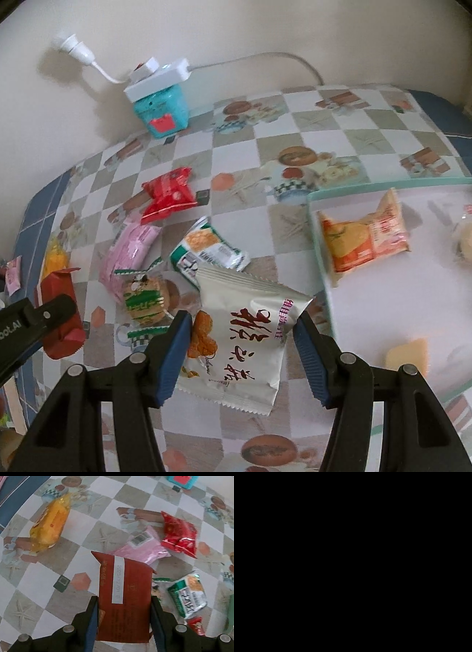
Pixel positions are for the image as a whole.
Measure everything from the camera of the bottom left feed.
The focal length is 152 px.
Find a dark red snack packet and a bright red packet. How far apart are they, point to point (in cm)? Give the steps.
Dark red snack packet: at (125, 599), depth ≈ 10.8 cm
Bright red packet: at (180, 534), depth ≈ 23.6 cm
Difference in the image plane ≈ 11.8 cm
Depth difference = 23.6 - 10.8 = 12.8 cm
Straight-line distance = √(difference in the image plane² + depth difference²) = √(11.8² + 12.8²) = 17.4 cm
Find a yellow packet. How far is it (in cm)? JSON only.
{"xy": [50, 522], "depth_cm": 21.1}
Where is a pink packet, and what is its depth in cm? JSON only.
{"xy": [143, 545], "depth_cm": 22.5}
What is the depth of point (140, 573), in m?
0.11
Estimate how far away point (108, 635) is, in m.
0.10
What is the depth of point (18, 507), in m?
0.27
